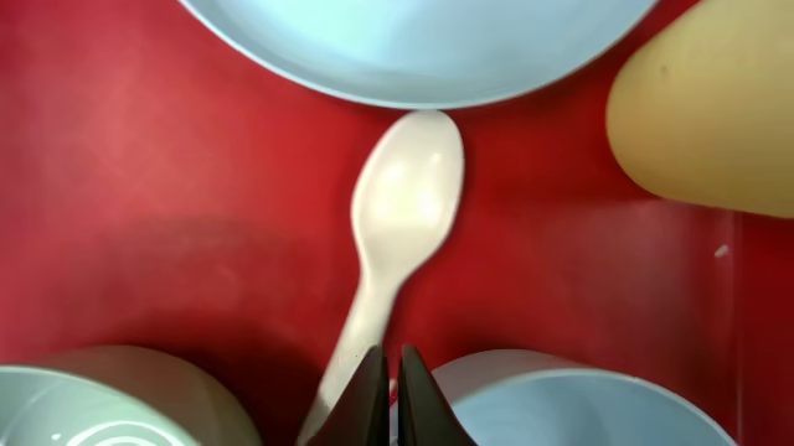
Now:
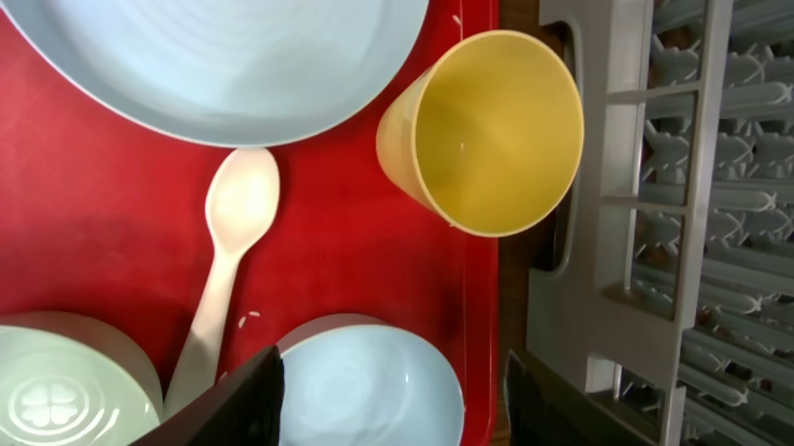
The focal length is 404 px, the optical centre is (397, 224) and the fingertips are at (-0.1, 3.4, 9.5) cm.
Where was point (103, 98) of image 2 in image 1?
[232, 37]
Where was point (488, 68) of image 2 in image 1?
out of view
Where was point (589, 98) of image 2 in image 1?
out of view
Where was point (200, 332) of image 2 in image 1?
[330, 398]
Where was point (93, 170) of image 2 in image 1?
[211, 150]
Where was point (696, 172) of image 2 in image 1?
out of view
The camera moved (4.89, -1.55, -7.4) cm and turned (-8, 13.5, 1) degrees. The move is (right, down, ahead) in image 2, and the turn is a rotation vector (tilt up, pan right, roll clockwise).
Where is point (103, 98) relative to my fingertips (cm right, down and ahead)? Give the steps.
In image 1: (232, 37)
Lens distortion: small
Corrected for the turn = (232, 37) rotated by (8, -13.5, -1) degrees = (80, -68)
Shift in y = -68 − 98 = -166 px
Pixels from centre = -68 − 224 = -292 px
Depth = (focal length × move down − pixels from centre × move ahead) ÷ shift = (404 × (-1.55) − (-292) × (-7.4)) ÷ (-166) = (-626.2 − 2160.8) ÷ (-166) = -2787 ÷ (-166) = 16.8 cm
Right of the camera ≈ -12.4 cm
Down from the camera ≈ -5.3 cm
From the fingertips = (right, down, depth) − fingertips = (-12.4, -5.3, 16.8) − (-0.1, 3.4, 9.5) = (-12.3, -8.7, 7.3) cm
Between the fingers? no
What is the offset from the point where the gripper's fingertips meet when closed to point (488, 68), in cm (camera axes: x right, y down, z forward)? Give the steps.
In image 1: out of view, so can't triangulate
Depth ≈ 17.2 cm
Right of the camera = (x − centre x) × depth ÷ focal length = (488 − 397) × 17.2 ÷ 404 = 3.9 cm
Down from the camera = (y − centre y) × depth ÷ focal length = (68 − 224) × 17.2 ÷ 404 = -6.6 cm
From the fingertips = (right, down, depth) − fingertips = (3.9, -6.6, 17.2) − (-0.1, 3.4, 9.5) = (4.0, -10.0, 7.7) cm
Between the fingers? no
